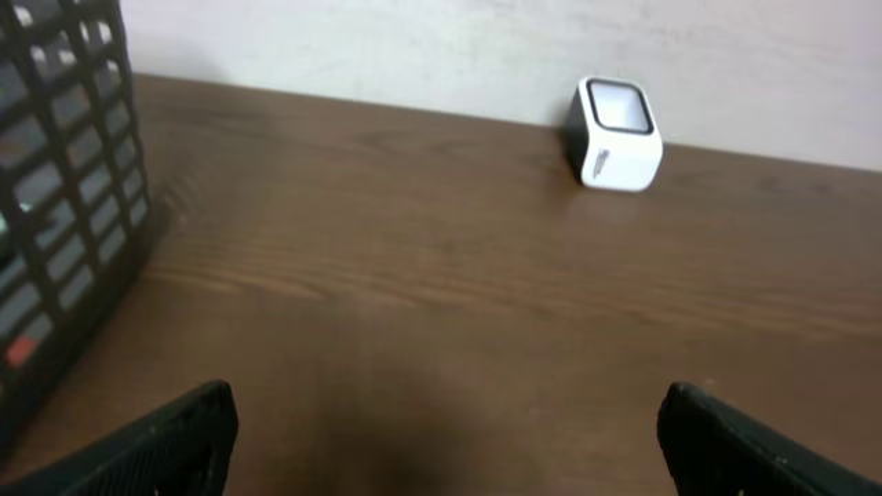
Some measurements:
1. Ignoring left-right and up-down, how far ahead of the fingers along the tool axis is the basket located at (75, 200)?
Roughly 13.7 cm ahead of the tips.
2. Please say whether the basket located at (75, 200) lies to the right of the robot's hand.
No
